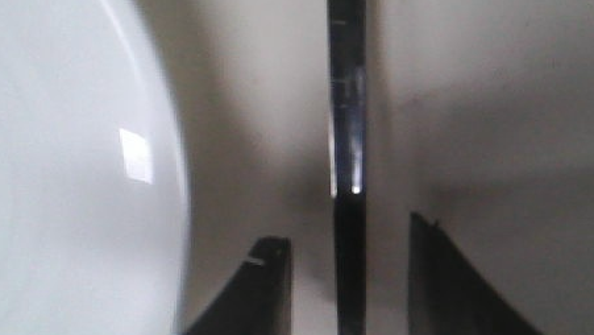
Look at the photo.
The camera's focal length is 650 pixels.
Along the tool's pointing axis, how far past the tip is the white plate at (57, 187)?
Around 2.7 cm.
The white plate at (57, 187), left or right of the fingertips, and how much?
Left 6.4 cm.
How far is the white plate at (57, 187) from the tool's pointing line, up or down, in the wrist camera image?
Up 0.5 cm.
